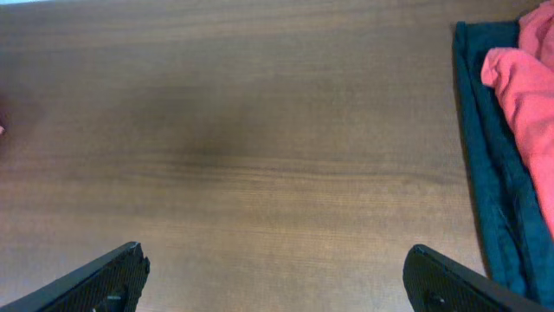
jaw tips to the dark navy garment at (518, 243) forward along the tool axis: 16.2 centimetres
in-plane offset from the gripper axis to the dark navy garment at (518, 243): Right by 25.9 centimetres; down by 13.8 centimetres
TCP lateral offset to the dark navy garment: Right by 25.9 centimetres
